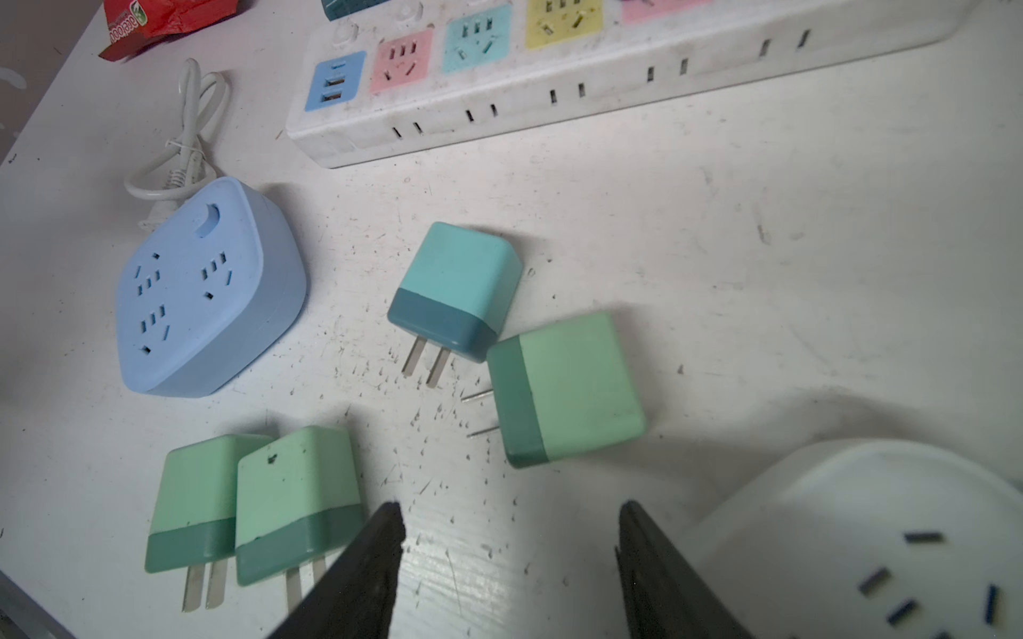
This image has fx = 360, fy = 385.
Operator: If the items were listed from top to bottom as they appear in the image, would the power strip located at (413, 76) come before the green plug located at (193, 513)?
Robot: Yes
Operator: Nudge the blue cube socket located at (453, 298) a little leftward in the picture: are the green plug and the blue cube socket then closer together or further apart?
Robot: Closer together
Operator: A scan reads the image's pixels row by row starting from the bottom. Which does it reach first, the blue cube socket or the power strip?
Robot: The blue cube socket
Operator: To tow the green plug closer to the centre of the photo, which side of it should the rope be tied to, right or left?
Robot: Right
